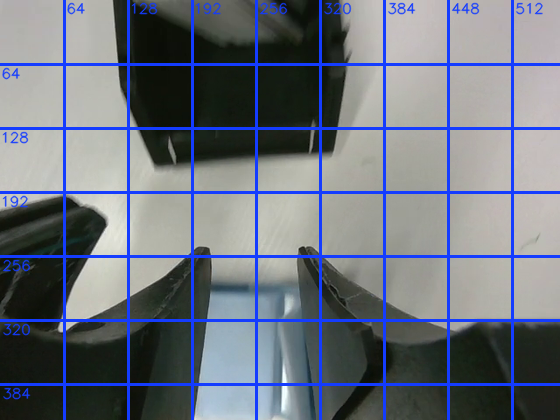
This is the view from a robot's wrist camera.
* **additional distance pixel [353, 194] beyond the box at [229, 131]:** 0.045 m
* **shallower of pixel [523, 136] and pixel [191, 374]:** pixel [191, 374]
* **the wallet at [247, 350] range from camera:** 0.266 m
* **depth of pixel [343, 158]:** 0.282 m
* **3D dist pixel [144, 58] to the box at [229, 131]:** 0.065 m
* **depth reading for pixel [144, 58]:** 0.210 m
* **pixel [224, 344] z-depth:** 0.267 m
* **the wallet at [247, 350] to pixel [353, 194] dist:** 0.136 m
